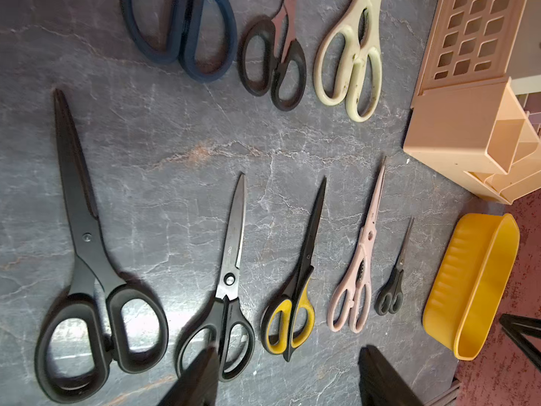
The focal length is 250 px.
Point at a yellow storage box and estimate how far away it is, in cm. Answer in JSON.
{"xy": [480, 255], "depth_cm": 40.0}
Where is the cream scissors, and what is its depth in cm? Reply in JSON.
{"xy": [356, 278], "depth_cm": 31.9}
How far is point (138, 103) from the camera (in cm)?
15.5
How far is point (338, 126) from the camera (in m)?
0.253
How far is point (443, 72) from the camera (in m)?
0.289
